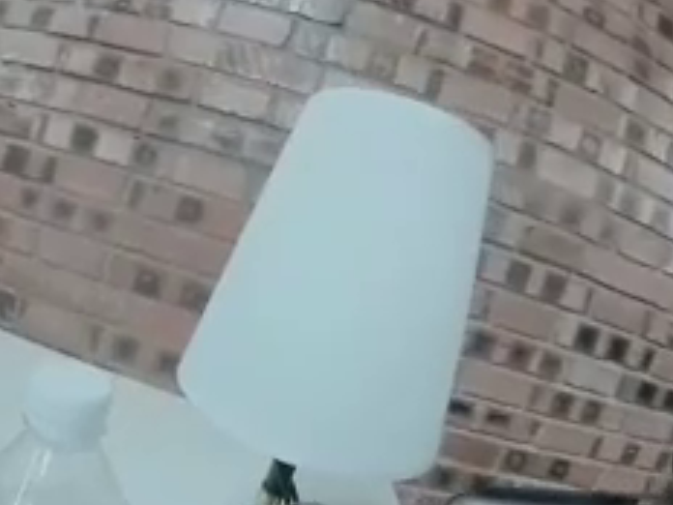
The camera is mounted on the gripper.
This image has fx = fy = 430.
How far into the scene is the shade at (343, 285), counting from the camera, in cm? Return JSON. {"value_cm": 18.7}
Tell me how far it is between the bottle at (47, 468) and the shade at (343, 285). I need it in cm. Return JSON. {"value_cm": 14.0}
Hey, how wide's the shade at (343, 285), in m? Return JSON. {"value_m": 0.118}
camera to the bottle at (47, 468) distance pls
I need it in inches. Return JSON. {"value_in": 5.7}
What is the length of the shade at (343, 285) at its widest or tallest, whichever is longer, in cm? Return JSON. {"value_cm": 17.1}
